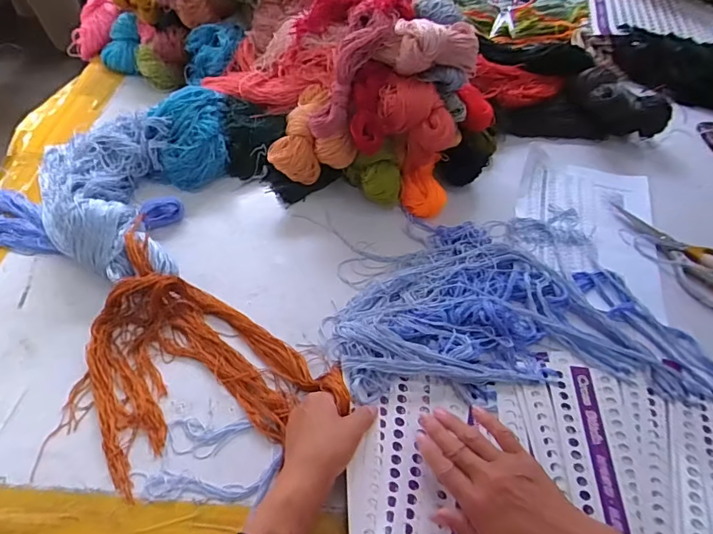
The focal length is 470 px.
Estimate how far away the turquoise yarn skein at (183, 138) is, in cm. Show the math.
Edges: (187, 85), (187, 191)
Actual span: about 16.3 cm
Span in pixels = 191 - 85 = 106 px
Depth = focal length * actual span / span in pixels = 470 * 16.3 / 106 = 72.3 cm
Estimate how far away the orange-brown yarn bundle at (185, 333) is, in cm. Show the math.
Edges: (125, 241), (350, 401)
Actual span: about 30.4 cm
Span in pixels = sqrt((350 - 125)^2 + (401 - 241)^2) = 276 px
Depth = focal length * actual span / span in pixels = 470 * 30.4 / 276 = 51.8 cm
